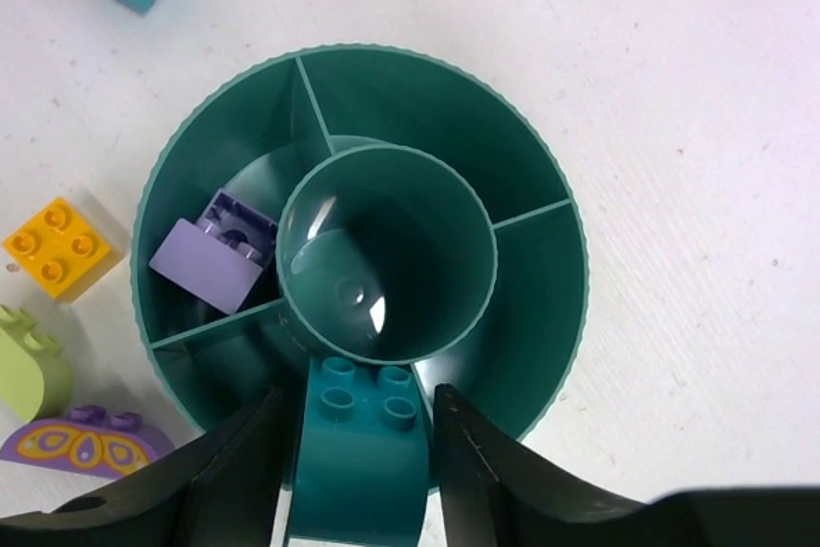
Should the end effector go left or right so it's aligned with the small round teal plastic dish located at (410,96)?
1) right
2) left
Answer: 1
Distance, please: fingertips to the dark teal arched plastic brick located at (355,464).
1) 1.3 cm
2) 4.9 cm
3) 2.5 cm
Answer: 3
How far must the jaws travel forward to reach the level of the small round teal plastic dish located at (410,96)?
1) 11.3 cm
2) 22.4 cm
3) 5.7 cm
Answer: 1
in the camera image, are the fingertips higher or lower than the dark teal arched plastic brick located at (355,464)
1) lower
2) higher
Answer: 2
